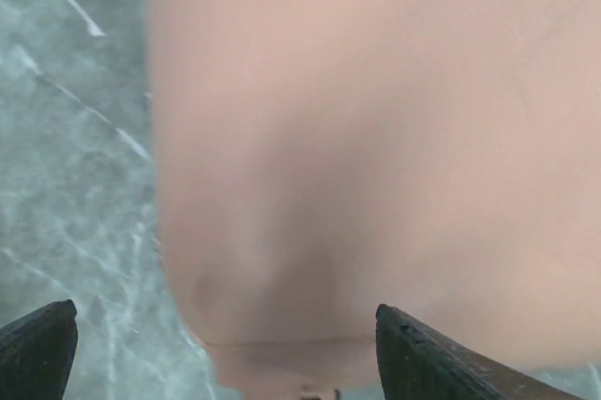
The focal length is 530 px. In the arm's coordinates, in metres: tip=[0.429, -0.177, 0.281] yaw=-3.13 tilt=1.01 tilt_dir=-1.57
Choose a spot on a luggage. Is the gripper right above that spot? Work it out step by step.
Luggage: pixel (460, 140)
Spot straight below the gripper: (227, 315)
Error right in the image ≈ 0.086 m
Error up in the image ≈ 0.064 m
Image right, in the arm's axes = (cos(yaw), sin(yaw)) = (cos(-3.13), sin(-3.13)) = (-1.000, -0.012)
Image up, in the arm's axes = (-sin(yaw), cos(yaw)) = (0.012, -1.000)
Move = error right · image right + error up · image up = 0.086 · (-1.000, -0.012) + 0.064 · (0.012, -1.000) = (-0.085, -0.065) m
Goal = tip + move = (0.429, -0.177) + (-0.085, -0.065) = (0.344, -0.242) m
Distance to move = √((-0.085)² + (-0.065)²) = 0.107 m
Lined up (within 0.02 m)? 0.107 ≥ 0.02, so no
